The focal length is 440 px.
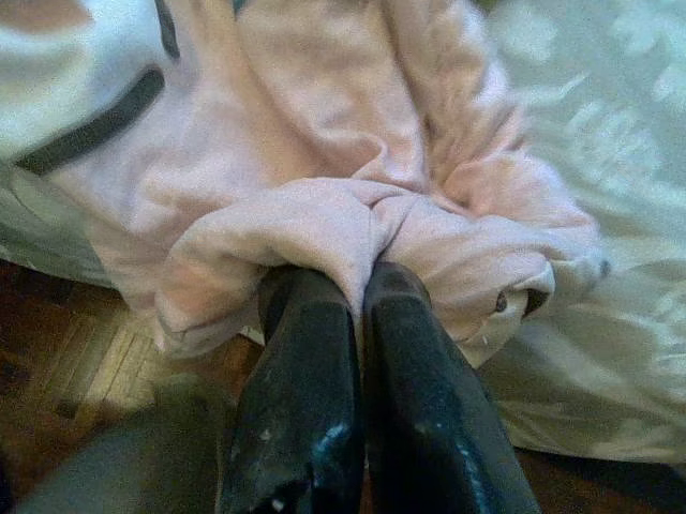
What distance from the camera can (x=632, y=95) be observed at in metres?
0.25

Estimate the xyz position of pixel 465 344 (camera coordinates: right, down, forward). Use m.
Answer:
(0.033, 0.023, 0.110)

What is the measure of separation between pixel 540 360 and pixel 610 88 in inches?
6.37

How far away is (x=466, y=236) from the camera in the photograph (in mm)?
108

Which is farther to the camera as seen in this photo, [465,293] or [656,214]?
[656,214]

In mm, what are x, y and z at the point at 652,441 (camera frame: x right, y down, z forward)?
(182, 109, 248)

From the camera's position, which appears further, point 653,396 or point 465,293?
point 653,396

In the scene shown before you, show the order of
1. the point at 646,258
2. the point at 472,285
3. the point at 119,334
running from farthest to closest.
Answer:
1. the point at 119,334
2. the point at 646,258
3. the point at 472,285

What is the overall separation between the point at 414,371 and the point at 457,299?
4.8 cm

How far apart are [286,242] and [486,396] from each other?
0.04 metres

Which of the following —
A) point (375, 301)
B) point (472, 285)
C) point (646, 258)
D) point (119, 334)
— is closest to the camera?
point (375, 301)

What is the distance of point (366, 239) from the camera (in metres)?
0.09

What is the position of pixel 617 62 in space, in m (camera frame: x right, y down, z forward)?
(0.166, -0.113, 0.252)

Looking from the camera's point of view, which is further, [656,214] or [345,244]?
[656,214]

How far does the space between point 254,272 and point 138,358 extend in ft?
1.96

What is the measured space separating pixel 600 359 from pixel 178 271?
0.745 ft

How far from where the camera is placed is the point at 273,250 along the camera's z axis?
0.09 meters

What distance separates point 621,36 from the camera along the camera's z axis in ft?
0.84

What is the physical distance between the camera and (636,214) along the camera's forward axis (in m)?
0.23

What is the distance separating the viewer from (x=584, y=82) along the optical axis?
24.4 centimetres

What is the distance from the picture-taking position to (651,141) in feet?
0.80

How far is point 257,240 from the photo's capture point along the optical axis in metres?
0.09
